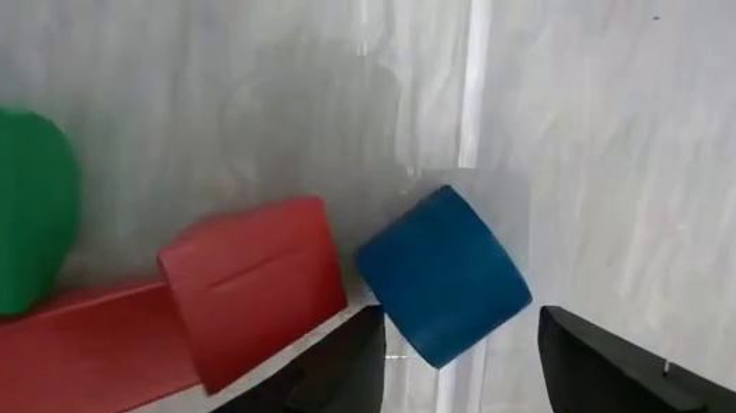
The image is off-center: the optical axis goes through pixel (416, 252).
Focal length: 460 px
[request] How would the fingertips need to move, in mm along the camera axes x right, y down, z forward, to reach the red bar? Give x, y, z.
[reply] (-87, 7, -13)
